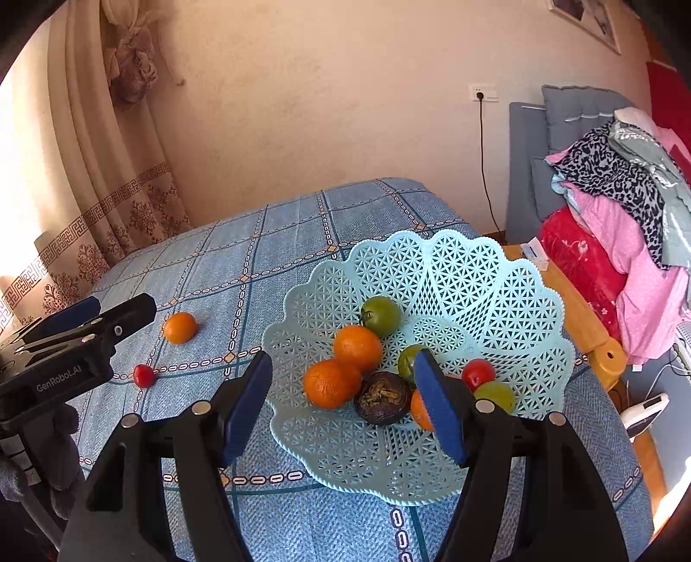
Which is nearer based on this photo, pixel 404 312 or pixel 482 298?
pixel 482 298

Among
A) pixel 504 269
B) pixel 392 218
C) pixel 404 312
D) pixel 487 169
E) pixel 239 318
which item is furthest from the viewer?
pixel 487 169

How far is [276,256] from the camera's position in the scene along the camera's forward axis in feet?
1.214

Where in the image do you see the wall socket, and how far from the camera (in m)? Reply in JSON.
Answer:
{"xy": [486, 89], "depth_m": 0.898}

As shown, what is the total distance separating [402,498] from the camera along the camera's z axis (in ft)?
0.292

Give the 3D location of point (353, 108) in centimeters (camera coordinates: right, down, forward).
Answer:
(4.4, -74.8, 94.8)

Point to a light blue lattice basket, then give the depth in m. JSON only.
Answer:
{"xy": [484, 277], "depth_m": 0.204}

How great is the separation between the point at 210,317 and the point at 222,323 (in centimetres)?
2.7

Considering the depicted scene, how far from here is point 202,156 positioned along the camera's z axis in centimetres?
96.3

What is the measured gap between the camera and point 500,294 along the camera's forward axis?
191 mm

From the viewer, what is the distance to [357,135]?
3.359 ft

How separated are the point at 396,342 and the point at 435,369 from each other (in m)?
0.122

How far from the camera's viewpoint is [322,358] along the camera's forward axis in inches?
7.99

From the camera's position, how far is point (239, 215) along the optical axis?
1.803ft

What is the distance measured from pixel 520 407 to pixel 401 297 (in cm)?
14.6

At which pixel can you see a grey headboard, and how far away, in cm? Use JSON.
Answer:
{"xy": [531, 164], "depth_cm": 97.6}

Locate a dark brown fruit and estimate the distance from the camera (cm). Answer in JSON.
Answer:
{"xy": [382, 398], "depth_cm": 15.8}

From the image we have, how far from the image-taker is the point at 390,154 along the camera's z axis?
109.3 centimetres

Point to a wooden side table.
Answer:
(575, 303)

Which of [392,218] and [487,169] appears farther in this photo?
[487,169]

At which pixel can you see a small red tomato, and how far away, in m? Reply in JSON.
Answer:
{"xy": [144, 375], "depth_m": 0.220}

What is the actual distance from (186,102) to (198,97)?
0.059 meters

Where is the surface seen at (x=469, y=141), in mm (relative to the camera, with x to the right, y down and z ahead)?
(628, -715, 1070)
